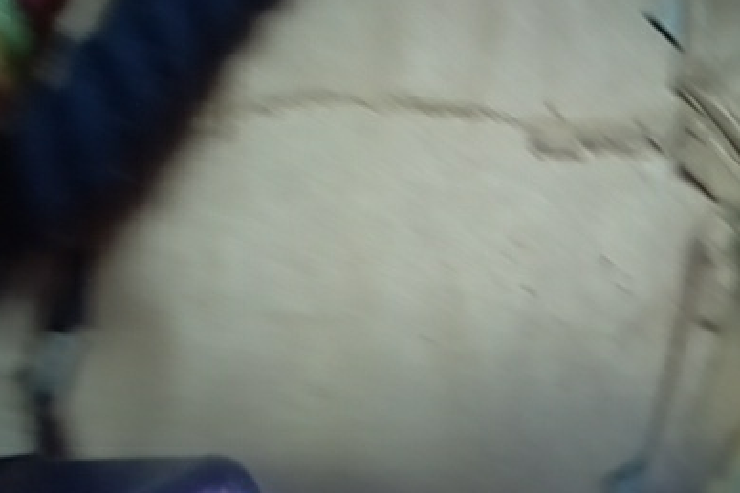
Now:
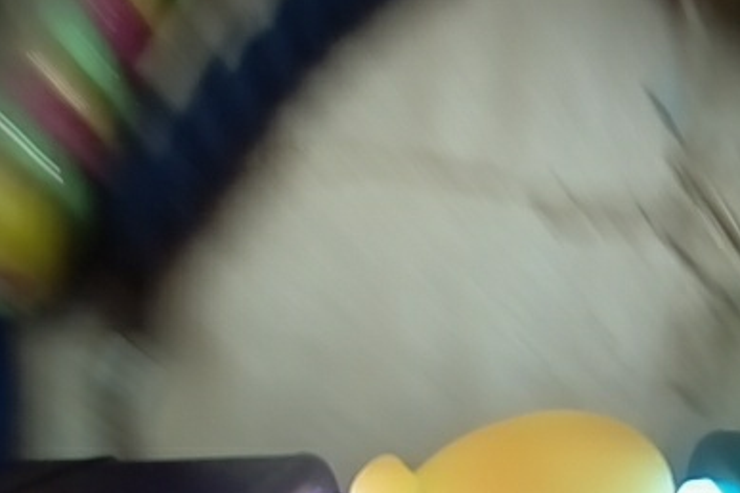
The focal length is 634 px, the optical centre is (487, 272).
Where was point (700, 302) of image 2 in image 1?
[722, 235]
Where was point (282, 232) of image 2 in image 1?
[230, 183]
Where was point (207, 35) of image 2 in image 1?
out of view
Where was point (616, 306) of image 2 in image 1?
[625, 246]
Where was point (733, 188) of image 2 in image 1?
out of view
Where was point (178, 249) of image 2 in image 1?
[104, 212]
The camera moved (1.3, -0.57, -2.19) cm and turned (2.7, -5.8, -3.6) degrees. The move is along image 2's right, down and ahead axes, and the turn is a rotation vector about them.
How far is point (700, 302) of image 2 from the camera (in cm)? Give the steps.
Match in image 1: (722, 235)
Lens distortion: small
Corrected for the turn = (722, 235) rotated by (-2.7, 5.8, 3.6) degrees = (799, 281)
Disparity in x = 799 - 700 = 99 px
Pixels from centre = 799 - 487 = 312 px
Depth = (focal length * move right - pixels from centre * move ahead) / disparity = (634 * 1.3 - 312 * (-2.19)) / 99 = (824.2 - (-683.28)) / 99 = 1507.48 / 99 = 15.2 cm
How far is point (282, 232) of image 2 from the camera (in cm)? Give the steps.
Match in image 1: (230, 183)
Lens distortion: small
Corrected for the turn = (230, 183) rotated by (-2.7, 5.8, 3.6) degrees = (308, 202)
Disparity in y = 202 - 232 = -30 px
Pixels from centre = 202 - 272 = -70 px
Depth = (focal length * move down - pixels from centre * move ahead) / disparity = (634 * (-0.57) - (-70) * (-2.19)) / (-30) = (-361.38 - 153.3) / (-30) = -514.68 / (-30) = 17.2 cm
